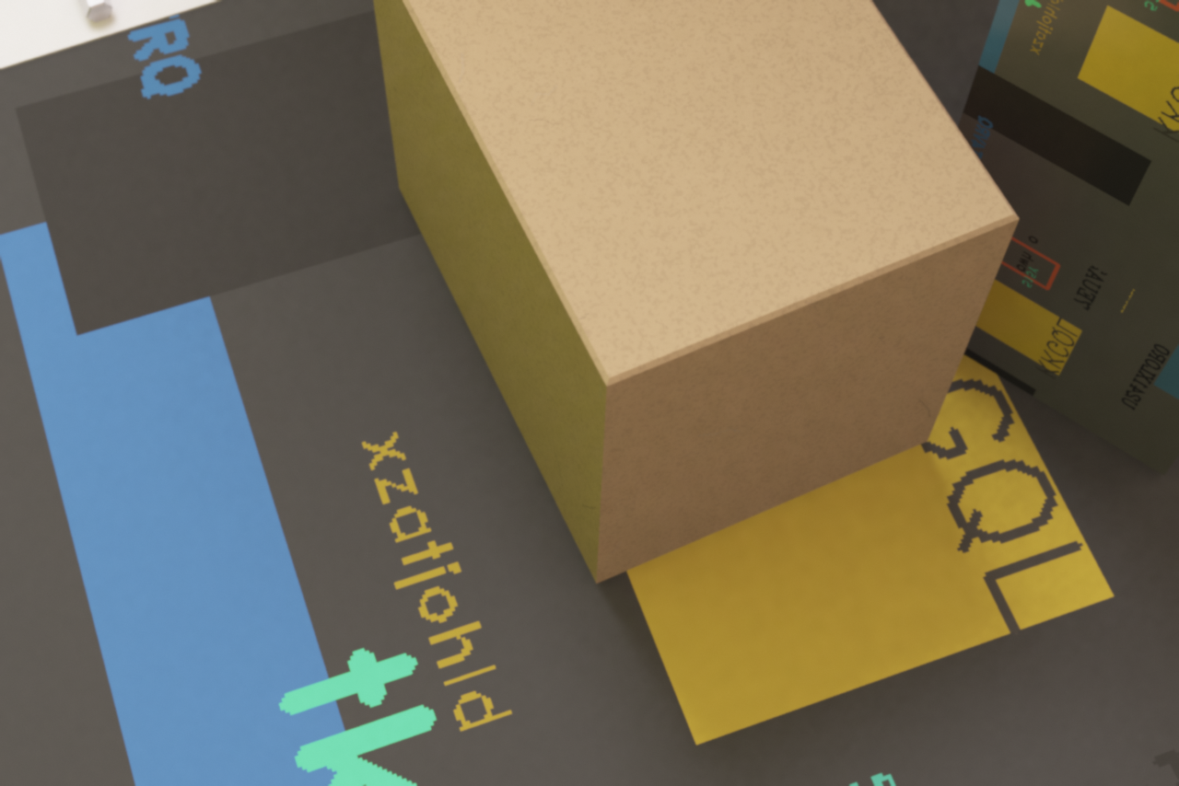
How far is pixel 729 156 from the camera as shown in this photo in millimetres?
298

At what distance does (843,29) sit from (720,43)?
0.02m

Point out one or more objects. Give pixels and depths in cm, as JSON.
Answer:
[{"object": "box", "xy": [693, 243], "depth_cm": 29.1}]

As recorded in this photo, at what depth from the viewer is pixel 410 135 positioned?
1.170 ft

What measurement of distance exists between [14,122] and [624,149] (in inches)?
6.64

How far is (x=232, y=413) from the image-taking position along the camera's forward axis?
14.53 inches

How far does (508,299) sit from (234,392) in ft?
0.25

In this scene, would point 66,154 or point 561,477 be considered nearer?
point 561,477

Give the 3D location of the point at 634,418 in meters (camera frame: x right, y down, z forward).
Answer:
(0.007, 0.004, 0.294)

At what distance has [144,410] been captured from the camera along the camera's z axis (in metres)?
0.37

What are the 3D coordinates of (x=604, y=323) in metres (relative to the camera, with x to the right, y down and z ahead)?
(0.002, -0.011, 0.284)

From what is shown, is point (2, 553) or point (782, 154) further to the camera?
point (2, 553)

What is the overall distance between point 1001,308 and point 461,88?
12.0 cm

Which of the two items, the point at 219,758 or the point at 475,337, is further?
the point at 475,337

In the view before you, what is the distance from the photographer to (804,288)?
0.29 m

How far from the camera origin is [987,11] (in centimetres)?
42.0

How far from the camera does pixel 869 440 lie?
35.2 centimetres

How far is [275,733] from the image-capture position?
0.34m
